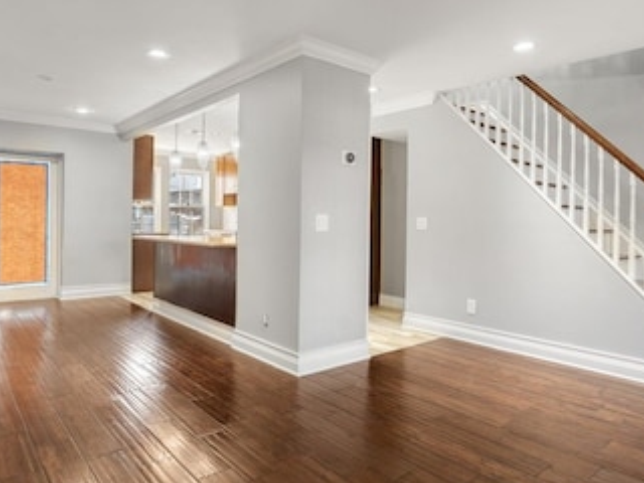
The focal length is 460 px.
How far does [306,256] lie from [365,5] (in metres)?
1.83

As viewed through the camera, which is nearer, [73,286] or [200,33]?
[200,33]

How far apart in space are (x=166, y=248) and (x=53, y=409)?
333 centimetres

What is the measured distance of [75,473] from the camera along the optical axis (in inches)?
82.4

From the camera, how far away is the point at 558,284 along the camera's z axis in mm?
4157

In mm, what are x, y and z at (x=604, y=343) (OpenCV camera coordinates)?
(2222, 798, 3910)

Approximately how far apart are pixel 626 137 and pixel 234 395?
4.40m

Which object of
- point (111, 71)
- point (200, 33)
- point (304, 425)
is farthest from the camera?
point (111, 71)

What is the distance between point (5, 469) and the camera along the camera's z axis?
209cm

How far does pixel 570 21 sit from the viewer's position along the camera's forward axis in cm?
328

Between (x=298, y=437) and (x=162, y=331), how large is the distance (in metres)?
2.81

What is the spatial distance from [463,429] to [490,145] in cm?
283

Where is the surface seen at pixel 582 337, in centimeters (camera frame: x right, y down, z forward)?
(212, 78, 403)

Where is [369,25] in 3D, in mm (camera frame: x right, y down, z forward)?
(308, -1548, 3258)

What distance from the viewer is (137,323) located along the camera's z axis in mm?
5189

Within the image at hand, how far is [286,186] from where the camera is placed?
12.1ft

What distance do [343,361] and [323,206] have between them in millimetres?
1307

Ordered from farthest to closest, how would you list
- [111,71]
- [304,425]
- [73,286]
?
[73,286] > [111,71] > [304,425]

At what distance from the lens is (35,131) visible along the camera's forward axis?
19.9 feet

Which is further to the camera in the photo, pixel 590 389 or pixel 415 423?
pixel 590 389

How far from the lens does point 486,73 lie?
14.6 feet

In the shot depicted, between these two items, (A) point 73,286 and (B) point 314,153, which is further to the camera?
(A) point 73,286

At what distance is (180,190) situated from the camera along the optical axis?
935 cm
